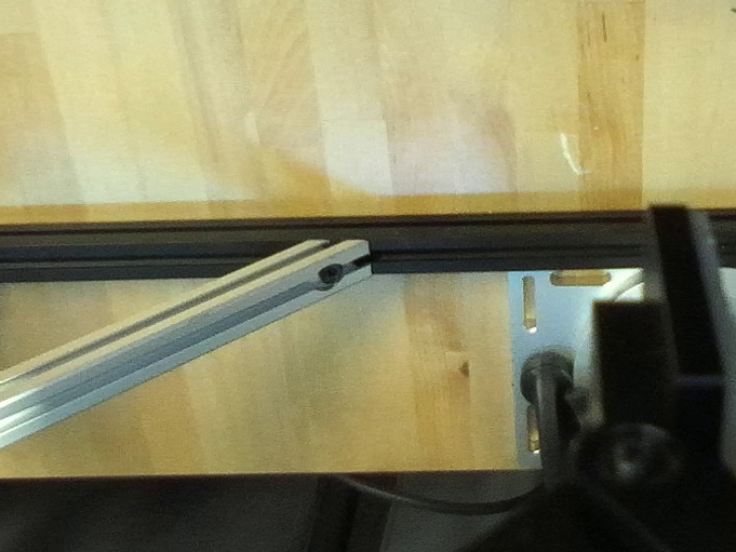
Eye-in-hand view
Checking: how far is the spot at column 275, row 298 from my camera right now? Round it. Spell it out.

fifty centimetres

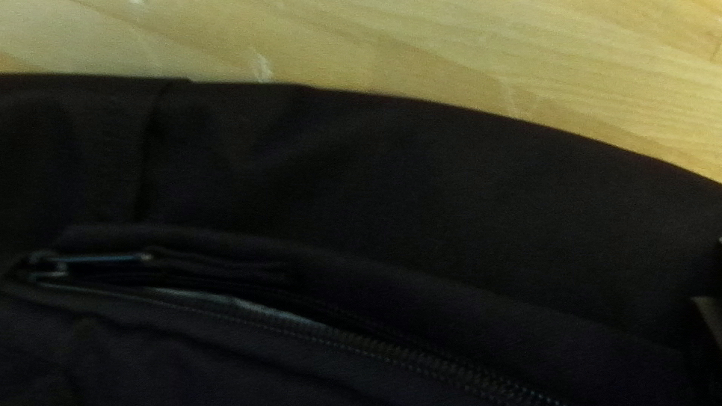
Checking: how far is the spot at column 4, row 309 from my camera right now? Round it. Spell it out.

twenty-two centimetres

